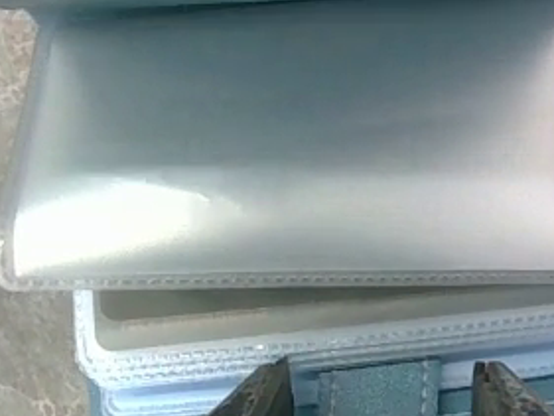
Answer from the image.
**Estimate the real-world distance between the spot at <353, 277> and the spot at <168, 8>.
A. 190 mm B. 50 mm C. 97 mm**
B

**How far apart are the spot at <462, 208> and the spot at <344, 340> in real space, point to point?
A. 8 mm B. 17 mm C. 35 mm**
C

**dist the spot at <22, 397> to the spot at <373, 290>?
A. 38 mm B. 74 mm**
B

**Which is farther from the spot the photo was taken from, the spot at <22, 397> or the spot at <373, 290>?
A. the spot at <373, 290> B. the spot at <22, 397>**
B

**The spot at <462, 208> is how far from the camera?
A. 76 mm B. 124 mm**
B

**How far does the camera sit from the spot at <432, 64>?
A. 128 mm B. 378 mm C. 220 mm D. 75 mm**
A

**In this picture, how far from the camera is the spot at <344, 340>?
A. 146 mm B. 20 mm C. 75 mm D. 38 mm**
A

